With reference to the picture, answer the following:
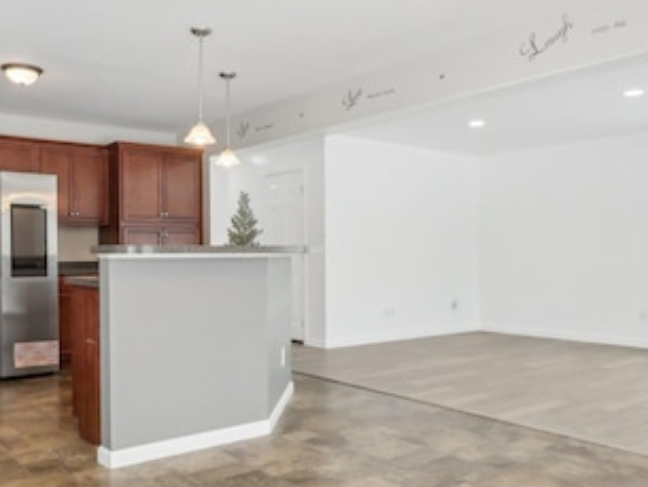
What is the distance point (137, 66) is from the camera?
16.6ft

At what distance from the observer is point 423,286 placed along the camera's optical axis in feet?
27.4

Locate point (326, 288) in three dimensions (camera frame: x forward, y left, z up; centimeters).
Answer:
(709, 0, -51)

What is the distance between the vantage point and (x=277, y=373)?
4.20m

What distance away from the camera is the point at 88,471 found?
119 inches

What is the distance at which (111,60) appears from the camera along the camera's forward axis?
4.88 metres

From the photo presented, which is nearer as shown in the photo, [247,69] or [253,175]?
[247,69]

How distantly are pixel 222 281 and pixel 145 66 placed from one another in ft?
7.82

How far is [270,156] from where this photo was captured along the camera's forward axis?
7740mm

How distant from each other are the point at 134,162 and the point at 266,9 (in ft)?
10.6

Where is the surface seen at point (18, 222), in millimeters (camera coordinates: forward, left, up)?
(5484, 2739, 185)

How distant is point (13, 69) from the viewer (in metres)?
4.77

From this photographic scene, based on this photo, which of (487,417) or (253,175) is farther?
(253,175)

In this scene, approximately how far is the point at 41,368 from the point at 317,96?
3558 millimetres

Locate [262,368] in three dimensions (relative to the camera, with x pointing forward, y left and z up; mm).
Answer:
(3695, 374, -748)

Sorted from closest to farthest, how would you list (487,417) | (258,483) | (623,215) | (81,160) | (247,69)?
1. (258,483)
2. (487,417)
3. (247,69)
4. (81,160)
5. (623,215)

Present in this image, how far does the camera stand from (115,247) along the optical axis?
9.96 ft

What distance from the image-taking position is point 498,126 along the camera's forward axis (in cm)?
715

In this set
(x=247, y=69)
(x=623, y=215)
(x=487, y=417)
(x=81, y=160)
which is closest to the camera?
(x=487, y=417)

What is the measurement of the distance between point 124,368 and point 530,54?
3.15 metres

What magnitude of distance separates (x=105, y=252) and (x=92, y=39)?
6.85ft

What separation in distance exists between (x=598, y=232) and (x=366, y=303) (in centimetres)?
296

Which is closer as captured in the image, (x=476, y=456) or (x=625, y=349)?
(x=476, y=456)
